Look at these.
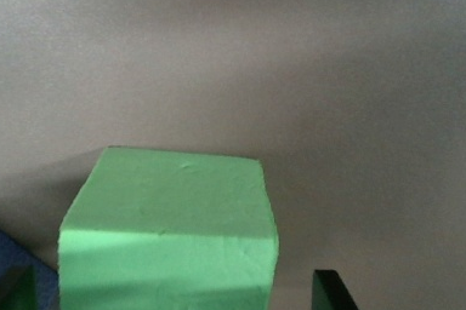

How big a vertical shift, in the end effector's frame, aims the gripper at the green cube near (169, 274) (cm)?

up by 2.1

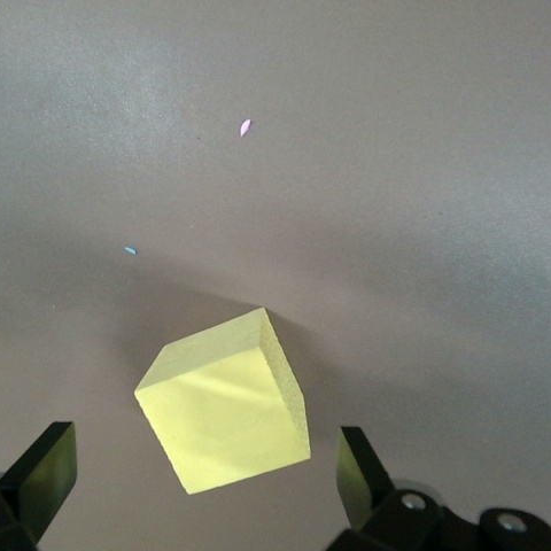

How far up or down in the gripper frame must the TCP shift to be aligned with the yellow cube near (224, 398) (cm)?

up by 0.5

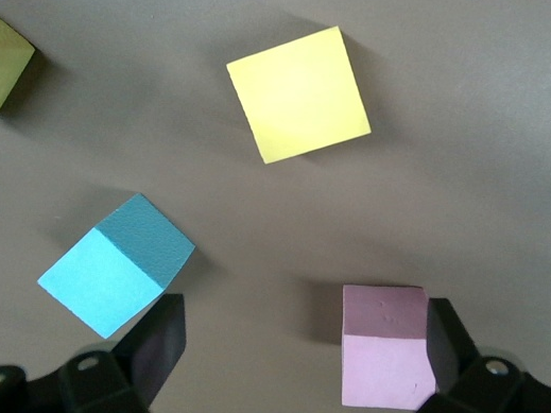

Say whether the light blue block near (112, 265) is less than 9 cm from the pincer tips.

No.

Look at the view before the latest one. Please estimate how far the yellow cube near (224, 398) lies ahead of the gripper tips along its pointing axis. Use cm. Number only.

3.8

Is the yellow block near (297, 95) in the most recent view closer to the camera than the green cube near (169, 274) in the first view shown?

No.

